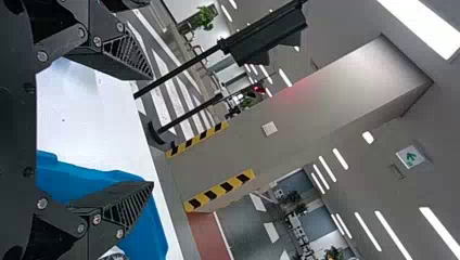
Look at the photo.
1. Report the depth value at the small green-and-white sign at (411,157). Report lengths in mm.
Its depth is about 2814 mm.
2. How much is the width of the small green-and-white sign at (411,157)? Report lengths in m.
Approximately 0.227 m.
